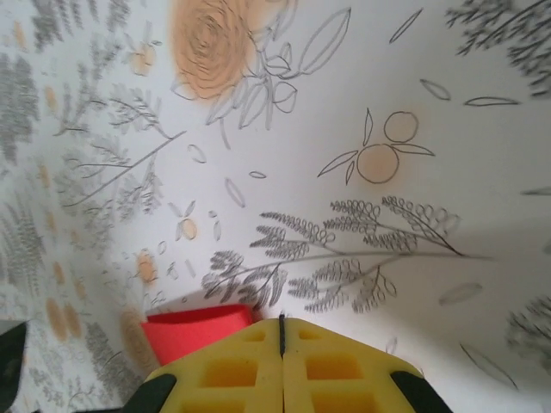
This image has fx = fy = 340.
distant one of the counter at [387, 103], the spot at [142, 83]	The spot at [142, 83].
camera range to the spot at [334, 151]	9.7 cm.
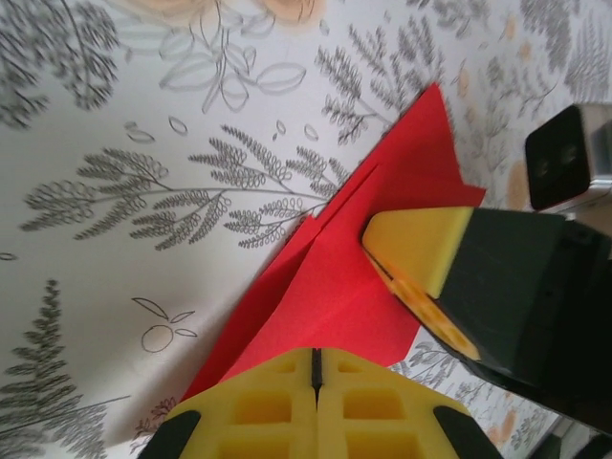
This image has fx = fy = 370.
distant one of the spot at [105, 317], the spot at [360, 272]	The spot at [360, 272].
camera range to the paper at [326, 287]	14.0 cm.
